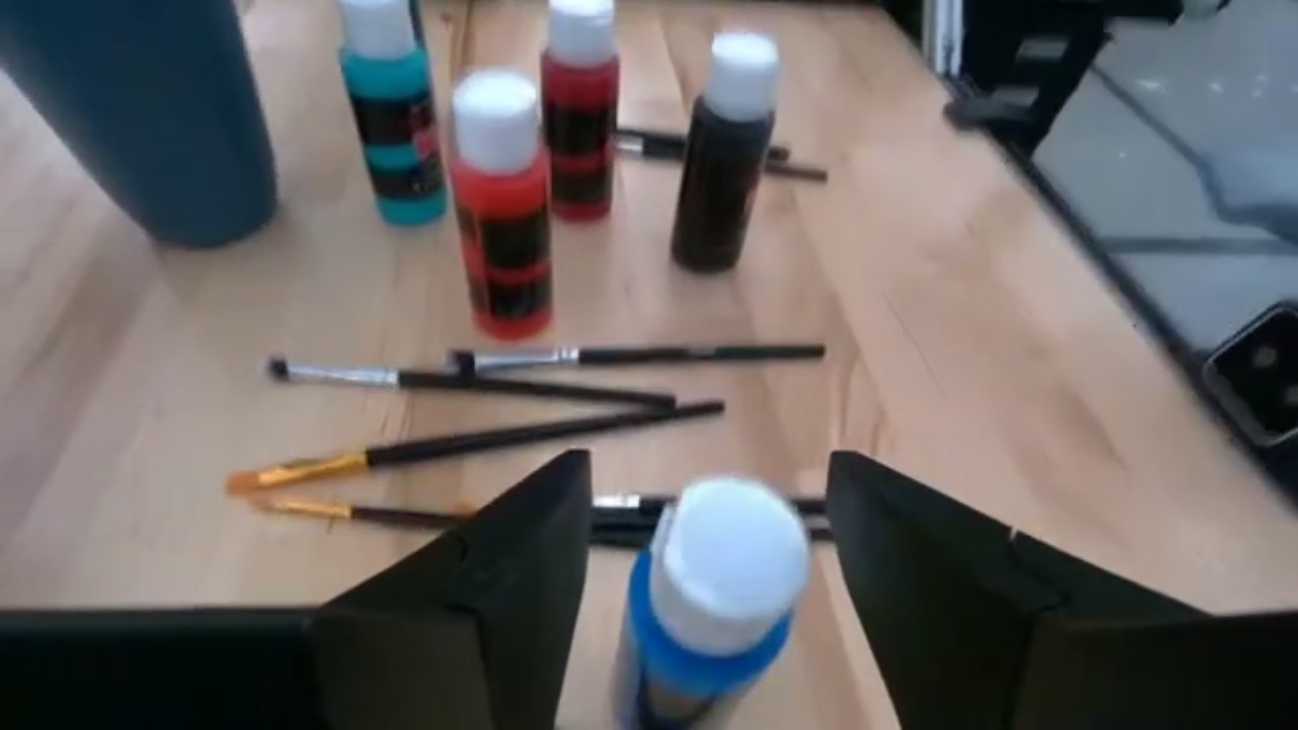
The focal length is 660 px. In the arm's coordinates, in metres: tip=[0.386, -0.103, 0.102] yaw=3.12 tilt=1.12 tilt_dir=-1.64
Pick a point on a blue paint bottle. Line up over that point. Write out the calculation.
Blue paint bottle: at (708, 578)
Going straight down, the gripper lands at: (708, 506)
Gap right in the image ≈ -0.001 m
Gap up in the image ≈ -0.013 m
Image right, in the arm's axes = (cos(yaw), sin(yaw)) = (cos(3.12), sin(3.12)) = (-1.000, 0.022)
Image up, in the arm's axes = (-sin(yaw), cos(yaw)) = (-0.022, -1.000)
Move = gap right · image right + gap up · image up = -0.001 · (-1.000, 0.022) + (-0.013) · (-0.022, -1.000) = (0.001, 0.013) m
Goal = tip + move = (0.386, -0.103) + (0.001, 0.013) = (0.387, -0.090) m
Distance to move = √(0.001² + 0.013²) = 0.013 m
Lined up before the move (within 0.02 m)? 0.013 < 0.02, so yes
